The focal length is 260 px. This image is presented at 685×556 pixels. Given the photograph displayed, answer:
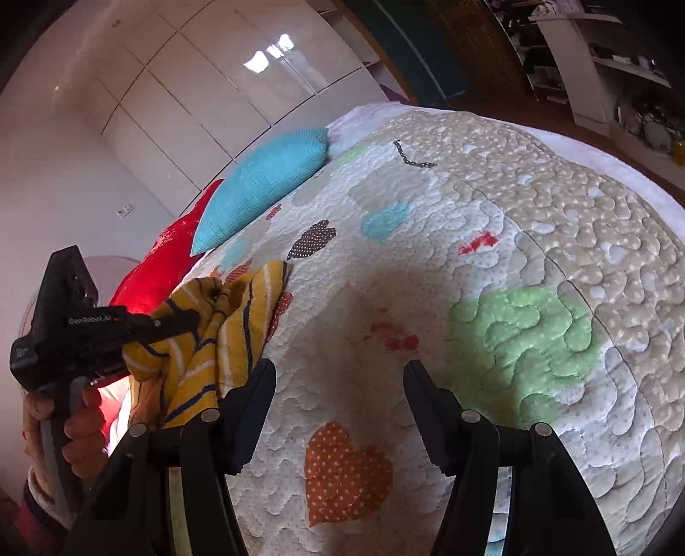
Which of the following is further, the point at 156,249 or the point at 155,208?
the point at 155,208

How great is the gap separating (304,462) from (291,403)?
1.86 inches

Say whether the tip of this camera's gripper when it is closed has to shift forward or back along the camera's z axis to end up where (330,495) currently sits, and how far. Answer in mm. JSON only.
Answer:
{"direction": "back", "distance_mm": 21}

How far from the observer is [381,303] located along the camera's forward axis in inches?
6.98

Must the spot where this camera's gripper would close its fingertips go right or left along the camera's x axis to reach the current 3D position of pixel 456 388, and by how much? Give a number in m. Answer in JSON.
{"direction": "right", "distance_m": 0.056}

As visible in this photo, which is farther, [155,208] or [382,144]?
[155,208]

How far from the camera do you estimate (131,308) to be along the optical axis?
60.8cm

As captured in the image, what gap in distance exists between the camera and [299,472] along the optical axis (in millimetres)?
129

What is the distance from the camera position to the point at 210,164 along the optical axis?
6.040 ft

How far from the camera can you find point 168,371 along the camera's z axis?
0.182 metres

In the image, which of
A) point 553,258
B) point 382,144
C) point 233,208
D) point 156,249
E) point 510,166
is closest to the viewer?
point 553,258

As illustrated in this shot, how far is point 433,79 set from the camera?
6.690 ft

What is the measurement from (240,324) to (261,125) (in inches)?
80.29

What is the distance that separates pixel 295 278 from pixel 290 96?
1957 mm

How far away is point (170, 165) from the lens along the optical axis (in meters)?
1.773

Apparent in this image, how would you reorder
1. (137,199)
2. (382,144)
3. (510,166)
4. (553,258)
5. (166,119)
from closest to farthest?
(553,258), (510,166), (382,144), (166,119), (137,199)

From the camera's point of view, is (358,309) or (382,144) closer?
(358,309)

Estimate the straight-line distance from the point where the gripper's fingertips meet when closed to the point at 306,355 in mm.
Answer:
69

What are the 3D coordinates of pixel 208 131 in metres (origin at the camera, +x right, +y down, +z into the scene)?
(-1.044, -1.321, 1.639)

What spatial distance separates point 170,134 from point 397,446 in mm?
2516

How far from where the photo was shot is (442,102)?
2169 millimetres

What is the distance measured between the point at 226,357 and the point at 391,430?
14.2 centimetres

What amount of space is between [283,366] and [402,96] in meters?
2.828

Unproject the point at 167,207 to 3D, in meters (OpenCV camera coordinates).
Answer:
(-1.649, -0.846, 2.053)

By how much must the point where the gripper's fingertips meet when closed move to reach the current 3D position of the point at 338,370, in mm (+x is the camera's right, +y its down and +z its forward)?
(-1, 12, 36)

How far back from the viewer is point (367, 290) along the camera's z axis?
19.5cm

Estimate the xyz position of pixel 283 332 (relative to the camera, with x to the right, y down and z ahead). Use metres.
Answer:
(-0.049, 0.034, 0.231)
